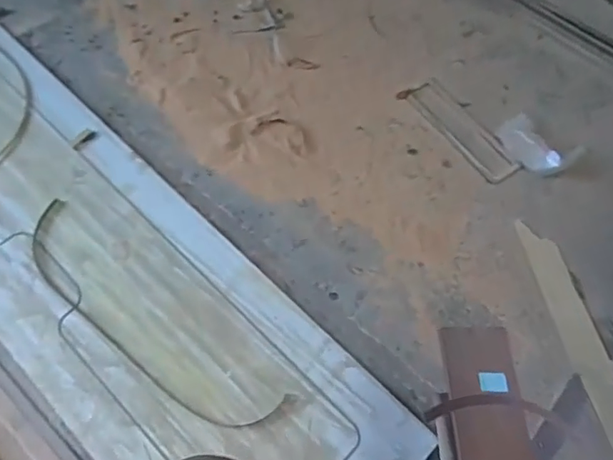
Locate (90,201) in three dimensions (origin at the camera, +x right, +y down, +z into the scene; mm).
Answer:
(-731, -98, 1755)

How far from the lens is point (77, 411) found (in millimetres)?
1436

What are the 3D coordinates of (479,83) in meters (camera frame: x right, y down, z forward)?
(0.702, -0.594, 2.124)

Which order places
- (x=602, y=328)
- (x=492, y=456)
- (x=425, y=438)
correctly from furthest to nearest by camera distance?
(x=602, y=328)
(x=425, y=438)
(x=492, y=456)

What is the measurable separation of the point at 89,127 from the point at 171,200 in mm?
454

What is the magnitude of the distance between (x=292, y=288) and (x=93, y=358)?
615 mm

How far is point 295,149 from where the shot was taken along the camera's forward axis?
1.89 metres

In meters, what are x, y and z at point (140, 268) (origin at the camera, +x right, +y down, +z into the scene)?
(-0.527, 0.124, 1.656)

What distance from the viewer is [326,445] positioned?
55.86 inches

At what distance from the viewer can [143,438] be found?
140.6cm

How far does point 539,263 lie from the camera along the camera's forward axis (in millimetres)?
1791

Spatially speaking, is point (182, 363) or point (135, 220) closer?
point (182, 363)

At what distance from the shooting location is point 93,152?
1.84 m

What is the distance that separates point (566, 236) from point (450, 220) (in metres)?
0.38

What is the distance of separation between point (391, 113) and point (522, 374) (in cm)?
109.4

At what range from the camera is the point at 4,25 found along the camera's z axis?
6.971 ft

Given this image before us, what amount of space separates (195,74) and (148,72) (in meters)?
0.20

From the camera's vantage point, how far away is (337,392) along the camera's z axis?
1.48m

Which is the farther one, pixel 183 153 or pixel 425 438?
pixel 183 153

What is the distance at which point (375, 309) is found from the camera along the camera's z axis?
1629mm

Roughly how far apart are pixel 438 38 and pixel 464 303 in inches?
47.91

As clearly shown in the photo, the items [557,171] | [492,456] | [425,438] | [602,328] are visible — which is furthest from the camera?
[557,171]
